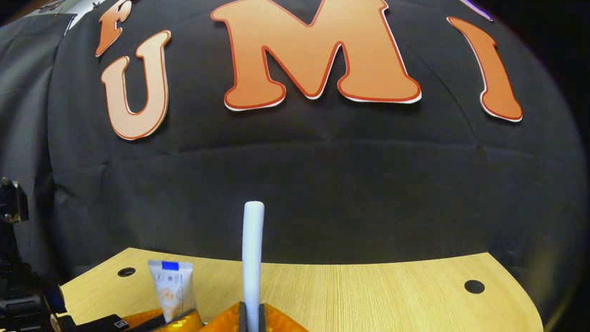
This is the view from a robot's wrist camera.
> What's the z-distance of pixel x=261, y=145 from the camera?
In this image, the depth of pixel x=261, y=145 is roughly 42.8 cm.
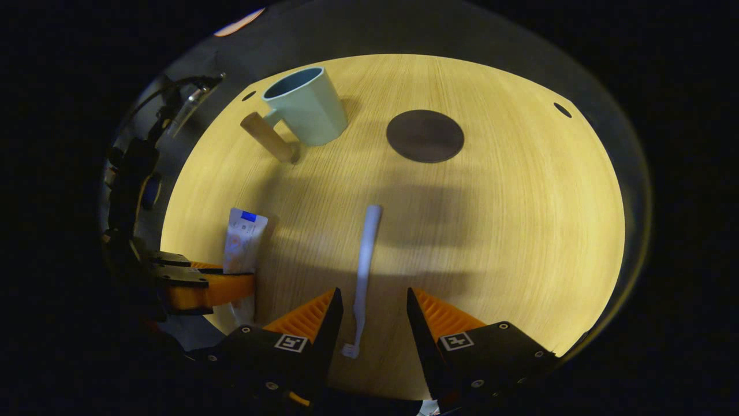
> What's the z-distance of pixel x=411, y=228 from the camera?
In this image, the depth of pixel x=411, y=228 is roughly 15.6 cm.
